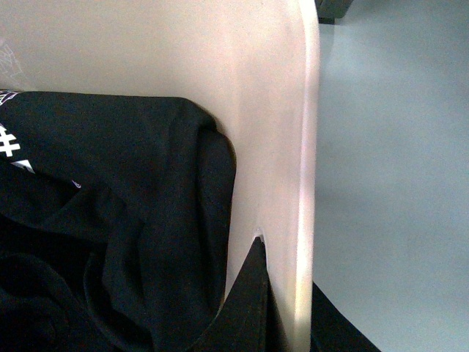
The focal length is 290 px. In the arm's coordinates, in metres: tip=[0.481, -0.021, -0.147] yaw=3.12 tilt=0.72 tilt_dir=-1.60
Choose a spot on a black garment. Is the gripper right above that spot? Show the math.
Black garment: pixel (133, 179)
Spot straight below the gripper: (238, 240)
Offset right in the image ≈ -0.076 m
Offset up in the image ≈ 0.039 m
Image right, in the arm's axes = (cos(yaw), sin(yaw)) = (cos(3.12), sin(3.12)) = (-1.000, 0.022)
Image up, in the arm's axes = (-sin(yaw), cos(yaw)) = (-0.022, -1.000)
Move = offset right × image right + offset up × image up = -0.076 × (-1.000, 0.022) + 0.039 × (-0.022, -1.000) = (0.075, -0.041) m
Target = tip + move = (0.481, -0.021) + (0.075, -0.041) = (0.556, -0.062) m
Distance to move = √(0.075² + (-0.041)²) = 0.085 m
Lined up (within 0.02 m)? 0.085 ≥ 0.02, so no
